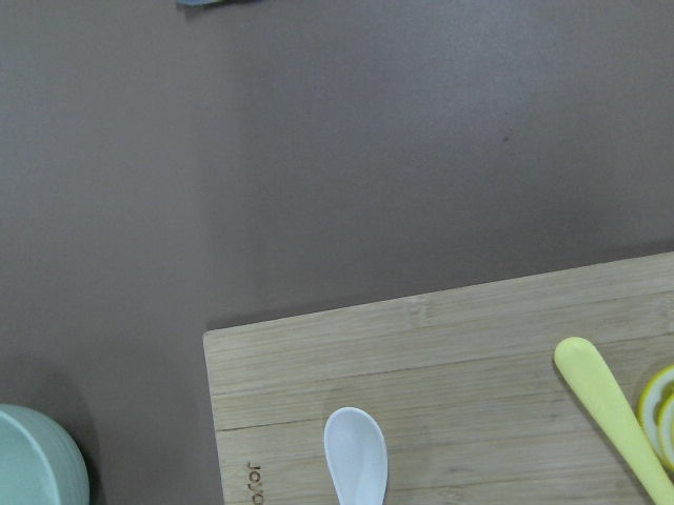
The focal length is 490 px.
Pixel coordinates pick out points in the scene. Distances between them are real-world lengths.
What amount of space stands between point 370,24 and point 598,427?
11.16 inches

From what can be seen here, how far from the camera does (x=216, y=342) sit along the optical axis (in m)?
0.322

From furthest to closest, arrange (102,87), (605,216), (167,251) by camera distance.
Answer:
(102,87)
(167,251)
(605,216)

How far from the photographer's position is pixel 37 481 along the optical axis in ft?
1.173

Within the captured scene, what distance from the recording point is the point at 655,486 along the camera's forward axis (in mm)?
245

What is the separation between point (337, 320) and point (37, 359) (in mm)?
244

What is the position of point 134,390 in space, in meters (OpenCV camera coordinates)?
(-0.147, 0.101, 0.350)

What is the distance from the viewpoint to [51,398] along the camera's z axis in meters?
0.367

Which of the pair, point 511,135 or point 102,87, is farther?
point 102,87

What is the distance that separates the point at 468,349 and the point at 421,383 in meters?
0.034

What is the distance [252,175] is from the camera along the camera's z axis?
342 mm

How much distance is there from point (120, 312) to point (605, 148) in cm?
34.2

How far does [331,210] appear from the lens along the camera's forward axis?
12.81 inches

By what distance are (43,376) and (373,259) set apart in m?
0.269

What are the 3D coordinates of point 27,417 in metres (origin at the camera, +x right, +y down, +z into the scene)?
(-0.203, 0.109, 0.316)

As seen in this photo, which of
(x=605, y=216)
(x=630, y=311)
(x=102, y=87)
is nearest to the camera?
(x=630, y=311)

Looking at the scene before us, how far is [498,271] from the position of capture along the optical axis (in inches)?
11.64

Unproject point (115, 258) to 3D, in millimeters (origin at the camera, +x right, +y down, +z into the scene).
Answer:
(-166, 5, 363)

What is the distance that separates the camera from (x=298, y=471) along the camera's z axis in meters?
0.300

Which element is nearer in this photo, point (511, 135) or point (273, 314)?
point (511, 135)

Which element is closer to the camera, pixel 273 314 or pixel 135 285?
pixel 273 314

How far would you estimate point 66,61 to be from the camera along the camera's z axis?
0.388 meters

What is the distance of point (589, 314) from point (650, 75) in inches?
5.74
